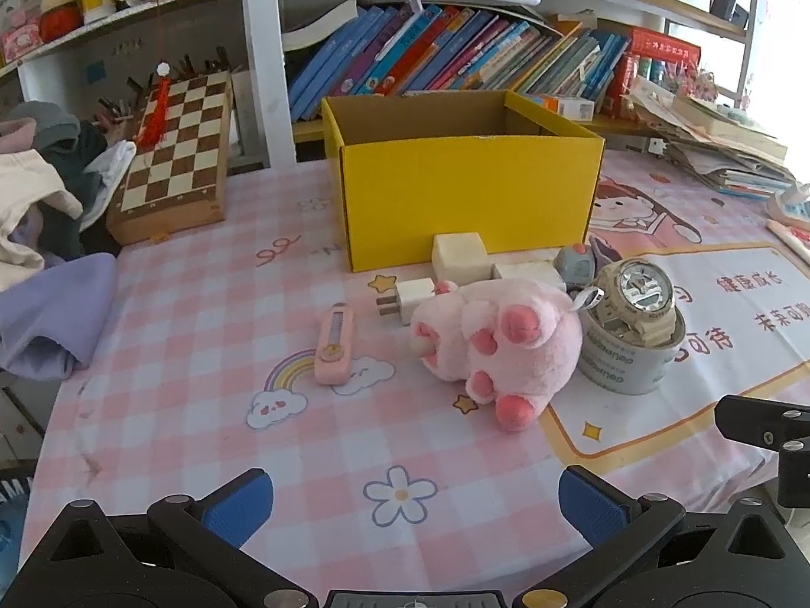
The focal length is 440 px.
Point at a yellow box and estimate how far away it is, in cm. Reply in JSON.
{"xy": [496, 165], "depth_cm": 33.6}
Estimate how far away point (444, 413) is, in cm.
27.6
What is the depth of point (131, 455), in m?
0.247
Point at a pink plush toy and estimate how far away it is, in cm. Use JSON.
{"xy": [509, 339], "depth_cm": 22.7}
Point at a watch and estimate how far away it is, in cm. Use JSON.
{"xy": [637, 307], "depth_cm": 24.9}
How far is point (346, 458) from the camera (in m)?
0.253
